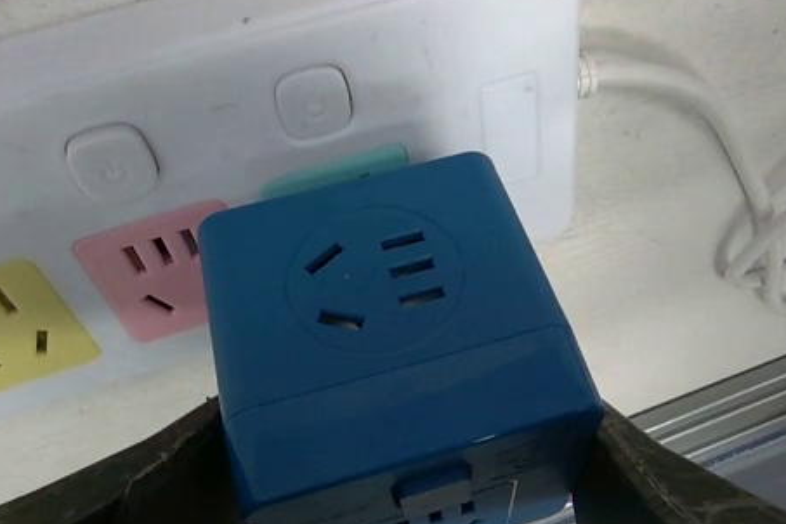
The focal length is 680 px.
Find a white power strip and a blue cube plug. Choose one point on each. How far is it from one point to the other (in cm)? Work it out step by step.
White power strip: pixel (427, 44), depth ≈ 14.1 cm
Blue cube plug: pixel (412, 410), depth ≈ 10.6 cm
Offset in the image plane ≈ 7.2 cm
Depth offset = 14.1 − 10.6 = 3.5 cm
Straight-line distance = √(offset in the image plane² + depth offset²) = √(7.2² + 3.5²) = 8.0 cm
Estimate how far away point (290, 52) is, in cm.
13.4
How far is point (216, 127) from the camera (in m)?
0.138
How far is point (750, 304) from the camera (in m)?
0.301
